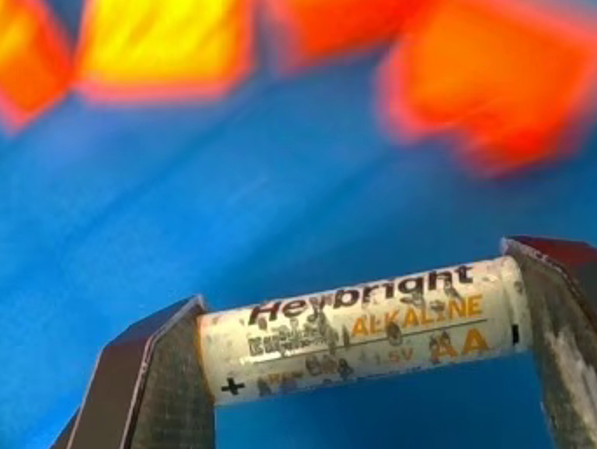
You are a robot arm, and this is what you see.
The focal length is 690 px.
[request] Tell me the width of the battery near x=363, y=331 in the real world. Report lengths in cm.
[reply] 1.3 cm
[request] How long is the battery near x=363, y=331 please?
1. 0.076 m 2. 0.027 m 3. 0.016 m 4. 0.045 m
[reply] 4
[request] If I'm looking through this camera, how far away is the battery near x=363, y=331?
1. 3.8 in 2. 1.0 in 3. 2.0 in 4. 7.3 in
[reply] 1
